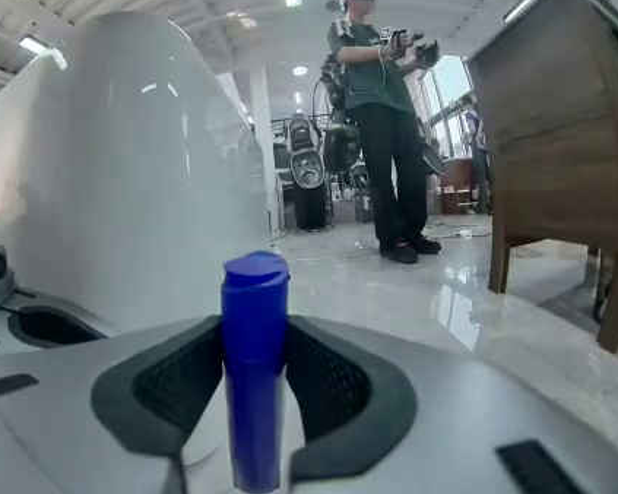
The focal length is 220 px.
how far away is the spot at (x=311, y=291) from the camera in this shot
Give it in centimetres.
85.8
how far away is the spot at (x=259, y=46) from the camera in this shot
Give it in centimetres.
248.4
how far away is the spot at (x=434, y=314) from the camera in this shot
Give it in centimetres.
61.7
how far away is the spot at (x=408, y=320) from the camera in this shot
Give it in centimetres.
60.9
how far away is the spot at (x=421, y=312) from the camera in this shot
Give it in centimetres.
64.3
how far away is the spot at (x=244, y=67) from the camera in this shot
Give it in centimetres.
256.3
